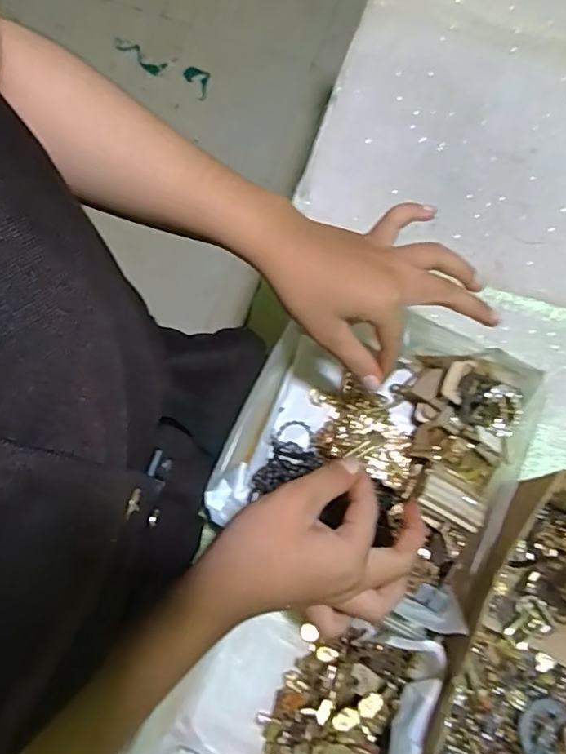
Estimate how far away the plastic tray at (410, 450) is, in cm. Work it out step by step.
Opposite edges: (247, 400), (505, 510)
Actual span ≈ 21.0 cm
Apparent span = √((505 − 247)² + (510 − 400)²) = 280 px
Focal length ≈ 580 px
Depth = focal length × actual span ÷ apparent span = 580 × 21.0 ÷ 280 = 43.5 cm
